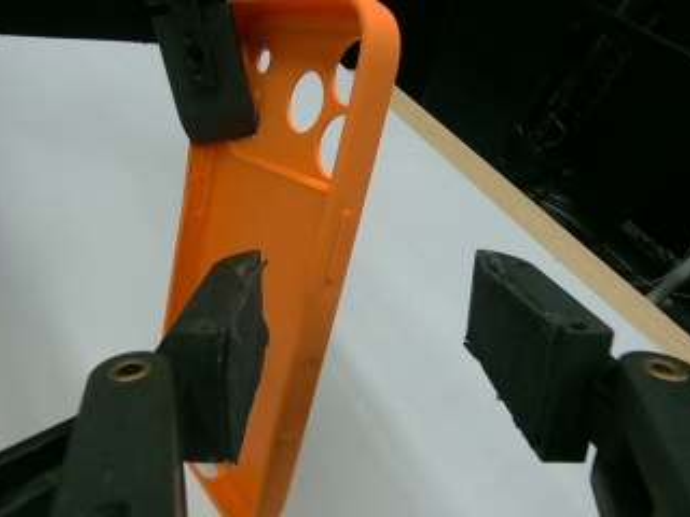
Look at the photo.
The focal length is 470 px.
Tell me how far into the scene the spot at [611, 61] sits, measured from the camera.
68.8 inches
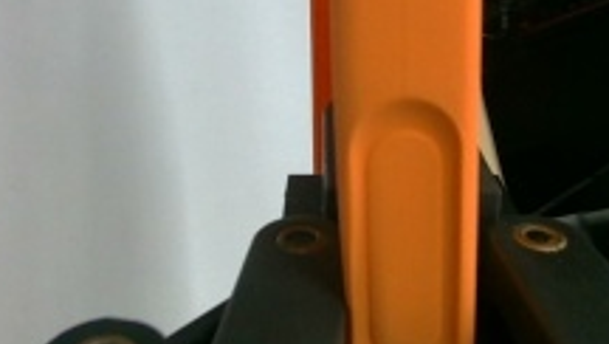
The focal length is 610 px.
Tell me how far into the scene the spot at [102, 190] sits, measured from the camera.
7.7 inches
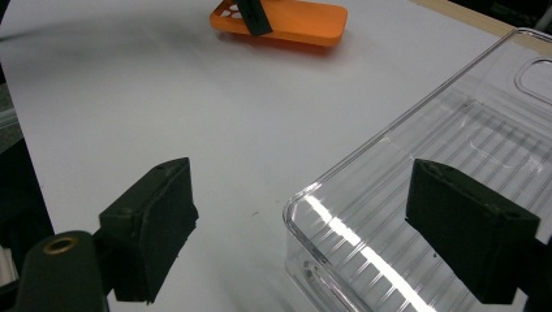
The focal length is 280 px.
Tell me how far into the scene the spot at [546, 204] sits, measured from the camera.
8.2 inches
